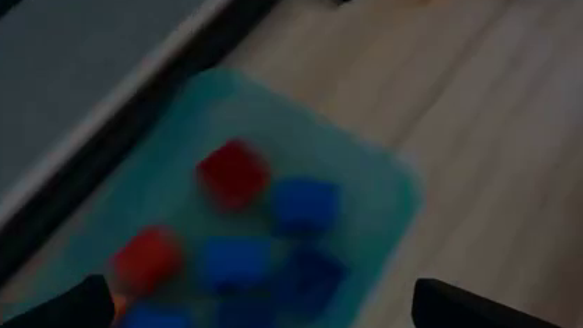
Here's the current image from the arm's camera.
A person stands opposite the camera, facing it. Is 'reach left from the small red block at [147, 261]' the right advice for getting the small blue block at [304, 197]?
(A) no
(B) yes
(B) yes
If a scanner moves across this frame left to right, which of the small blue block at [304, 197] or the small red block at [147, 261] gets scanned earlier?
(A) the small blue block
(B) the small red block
(B) the small red block
